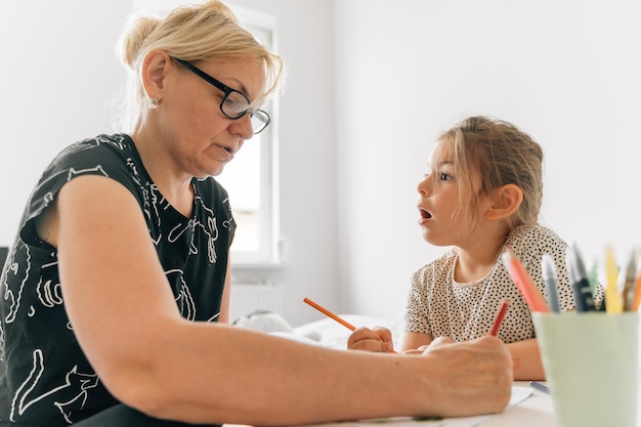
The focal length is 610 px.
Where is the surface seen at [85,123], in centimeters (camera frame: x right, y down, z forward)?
(-127, -49, 329)

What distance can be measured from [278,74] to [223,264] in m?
0.36

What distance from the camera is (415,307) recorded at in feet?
4.42

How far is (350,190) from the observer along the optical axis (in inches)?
157

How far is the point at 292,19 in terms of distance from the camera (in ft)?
13.4

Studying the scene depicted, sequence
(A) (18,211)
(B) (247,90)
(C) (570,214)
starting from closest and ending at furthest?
(B) (247,90) < (C) (570,214) < (A) (18,211)

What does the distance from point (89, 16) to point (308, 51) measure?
4.72 feet

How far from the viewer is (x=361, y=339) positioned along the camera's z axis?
1.03 m

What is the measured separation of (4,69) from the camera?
311cm

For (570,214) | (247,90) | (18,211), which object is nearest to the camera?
(247,90)

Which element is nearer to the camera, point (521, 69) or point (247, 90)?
point (247, 90)

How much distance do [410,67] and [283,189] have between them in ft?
3.71

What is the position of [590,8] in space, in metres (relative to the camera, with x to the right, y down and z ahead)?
(1.00, -0.76, 2.25)

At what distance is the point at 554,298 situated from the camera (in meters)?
0.52

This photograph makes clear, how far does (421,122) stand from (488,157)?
1986mm

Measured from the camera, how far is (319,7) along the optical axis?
4230 millimetres

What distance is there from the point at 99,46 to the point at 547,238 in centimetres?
290

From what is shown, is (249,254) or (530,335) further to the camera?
(249,254)

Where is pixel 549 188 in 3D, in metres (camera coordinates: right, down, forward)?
(0.90, -0.10, 2.39)

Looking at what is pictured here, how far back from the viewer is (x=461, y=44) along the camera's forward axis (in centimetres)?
296

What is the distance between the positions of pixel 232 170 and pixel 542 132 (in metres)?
2.10

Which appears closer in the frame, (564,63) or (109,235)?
(109,235)

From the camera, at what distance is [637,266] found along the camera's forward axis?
1.71 ft
